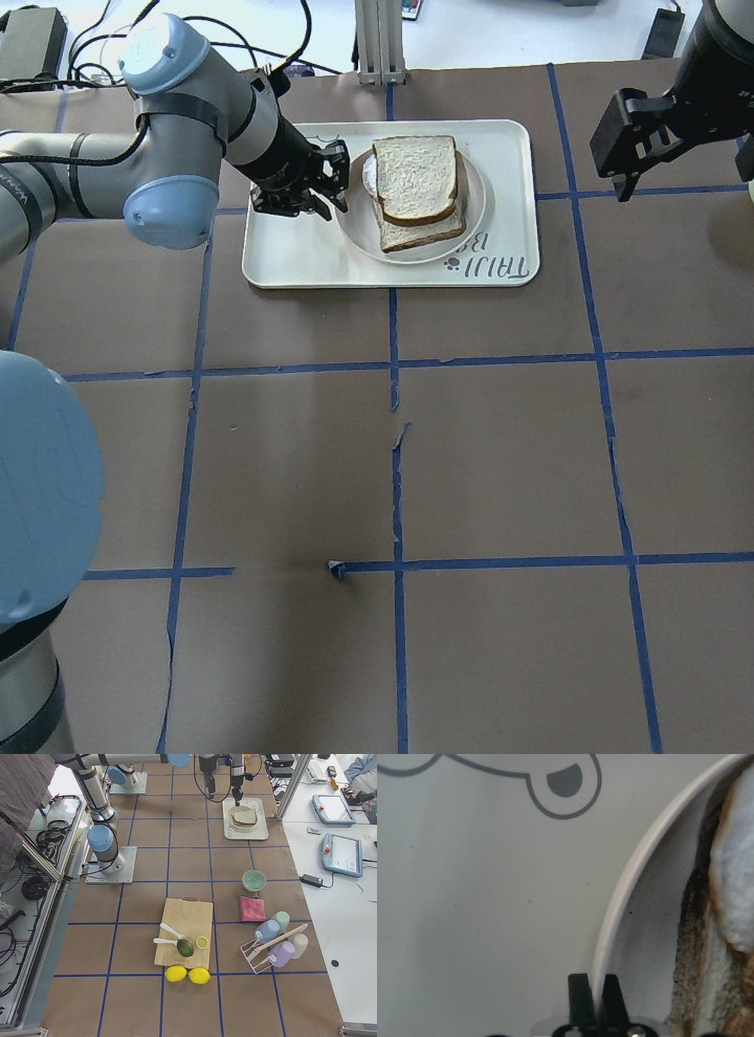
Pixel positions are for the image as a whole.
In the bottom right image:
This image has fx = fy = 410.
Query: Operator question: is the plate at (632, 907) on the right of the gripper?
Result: Yep.
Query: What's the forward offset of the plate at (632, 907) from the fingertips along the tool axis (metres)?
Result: 0.017 metres.
